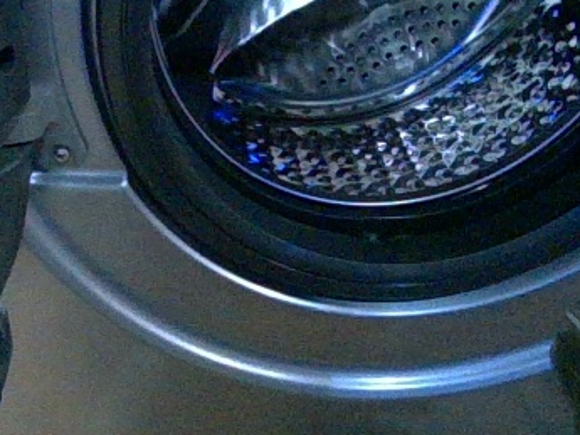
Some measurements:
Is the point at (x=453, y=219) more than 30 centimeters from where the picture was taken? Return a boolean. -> True
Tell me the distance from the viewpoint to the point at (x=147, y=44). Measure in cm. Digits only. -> 34.5
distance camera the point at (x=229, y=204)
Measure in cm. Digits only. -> 43.4
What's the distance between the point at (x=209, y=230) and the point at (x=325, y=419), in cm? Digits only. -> 18.7
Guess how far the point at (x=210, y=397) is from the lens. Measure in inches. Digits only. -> 19.3
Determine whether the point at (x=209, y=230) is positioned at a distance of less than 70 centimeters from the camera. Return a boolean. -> True
